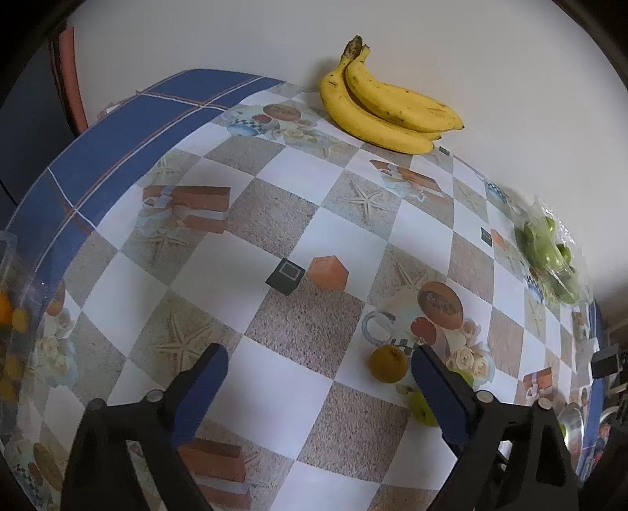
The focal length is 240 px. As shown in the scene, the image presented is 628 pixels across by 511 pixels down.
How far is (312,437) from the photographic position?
13.1 centimetres

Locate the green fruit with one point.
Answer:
(422, 405)

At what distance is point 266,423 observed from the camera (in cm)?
13.0

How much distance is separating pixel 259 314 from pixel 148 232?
119 mm

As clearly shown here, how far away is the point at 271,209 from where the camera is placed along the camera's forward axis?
0.636ft

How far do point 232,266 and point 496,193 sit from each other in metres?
0.411

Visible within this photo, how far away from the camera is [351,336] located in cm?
16.5

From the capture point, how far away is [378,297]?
0.595ft

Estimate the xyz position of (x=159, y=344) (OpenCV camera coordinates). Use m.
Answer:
(-0.108, 0.046, 0.134)

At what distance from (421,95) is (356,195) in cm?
21.2

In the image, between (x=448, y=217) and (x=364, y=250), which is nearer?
(x=364, y=250)

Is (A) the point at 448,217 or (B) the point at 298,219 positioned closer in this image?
(B) the point at 298,219

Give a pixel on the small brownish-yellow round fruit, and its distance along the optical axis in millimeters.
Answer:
[387,364], 142 millimeters

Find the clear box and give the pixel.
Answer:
(12, 299)

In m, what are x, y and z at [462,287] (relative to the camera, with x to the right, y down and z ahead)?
(0.138, 0.010, 0.203)

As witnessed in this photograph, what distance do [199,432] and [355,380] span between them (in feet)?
0.363

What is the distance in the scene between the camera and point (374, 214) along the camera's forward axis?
0.214 metres

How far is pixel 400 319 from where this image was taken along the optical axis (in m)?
0.178

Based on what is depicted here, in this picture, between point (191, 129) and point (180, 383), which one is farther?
point (191, 129)

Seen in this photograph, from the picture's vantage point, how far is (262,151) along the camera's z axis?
0.223m
